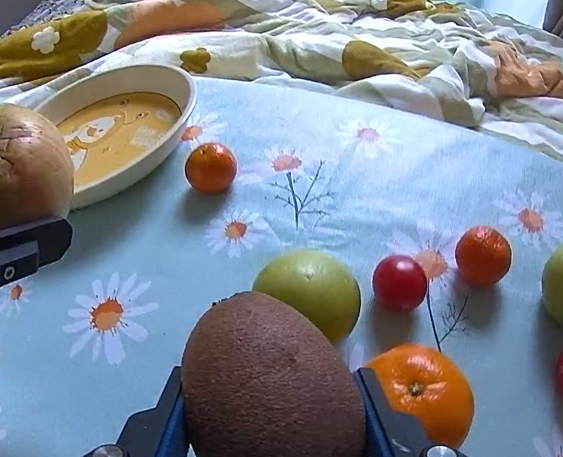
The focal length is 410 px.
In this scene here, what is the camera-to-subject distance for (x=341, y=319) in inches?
7.18

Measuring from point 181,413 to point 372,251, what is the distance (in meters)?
0.181

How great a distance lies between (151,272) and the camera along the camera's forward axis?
25.4cm

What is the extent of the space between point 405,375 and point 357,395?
6.9 centimetres

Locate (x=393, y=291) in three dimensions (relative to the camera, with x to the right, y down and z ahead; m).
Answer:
(0.061, 0.033, 0.210)

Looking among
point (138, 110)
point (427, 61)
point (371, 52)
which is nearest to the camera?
point (138, 110)

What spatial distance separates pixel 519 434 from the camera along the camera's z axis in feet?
0.550

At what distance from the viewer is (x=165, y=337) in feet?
0.731

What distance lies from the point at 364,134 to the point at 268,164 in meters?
0.086

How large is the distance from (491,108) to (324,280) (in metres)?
0.685

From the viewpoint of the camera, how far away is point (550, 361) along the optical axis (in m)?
0.192

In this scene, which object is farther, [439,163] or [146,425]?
[439,163]

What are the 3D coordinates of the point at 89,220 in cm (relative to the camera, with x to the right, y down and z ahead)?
(-15.0, -0.9, 29.1)

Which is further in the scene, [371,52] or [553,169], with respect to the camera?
[371,52]

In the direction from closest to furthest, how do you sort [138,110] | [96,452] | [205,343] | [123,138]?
[96,452] → [205,343] → [123,138] → [138,110]

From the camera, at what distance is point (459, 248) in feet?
0.736

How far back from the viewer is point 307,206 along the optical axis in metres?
0.280

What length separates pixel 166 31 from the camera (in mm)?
864

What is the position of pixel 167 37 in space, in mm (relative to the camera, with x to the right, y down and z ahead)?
(-252, -440, 820)

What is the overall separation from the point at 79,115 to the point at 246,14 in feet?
2.171

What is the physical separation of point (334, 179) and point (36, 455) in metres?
0.272

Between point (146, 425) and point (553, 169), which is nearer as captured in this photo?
point (146, 425)

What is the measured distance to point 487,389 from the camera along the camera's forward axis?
0.613ft
